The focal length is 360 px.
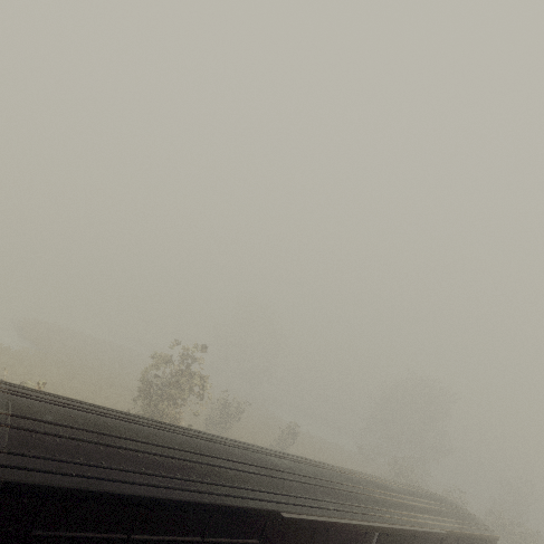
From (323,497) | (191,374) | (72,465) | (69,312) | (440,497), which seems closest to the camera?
(72,465)

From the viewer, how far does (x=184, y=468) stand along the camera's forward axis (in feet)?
20.2

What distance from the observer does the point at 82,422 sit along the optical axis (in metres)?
5.81

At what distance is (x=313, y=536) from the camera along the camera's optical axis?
7.32 meters

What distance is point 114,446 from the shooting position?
220 inches

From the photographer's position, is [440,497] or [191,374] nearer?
[440,497]

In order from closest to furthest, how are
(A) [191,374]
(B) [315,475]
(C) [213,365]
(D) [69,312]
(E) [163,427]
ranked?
(E) [163,427], (B) [315,475], (A) [191,374], (C) [213,365], (D) [69,312]

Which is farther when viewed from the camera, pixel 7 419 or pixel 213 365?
pixel 213 365

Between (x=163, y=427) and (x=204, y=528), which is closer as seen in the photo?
(x=204, y=528)

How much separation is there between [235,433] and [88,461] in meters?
30.8

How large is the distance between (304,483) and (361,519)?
1.54 m

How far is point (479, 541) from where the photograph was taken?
13.1 meters

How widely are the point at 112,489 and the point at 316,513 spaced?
461cm

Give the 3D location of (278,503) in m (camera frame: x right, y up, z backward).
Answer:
(0.12, -4.56, -6.89)
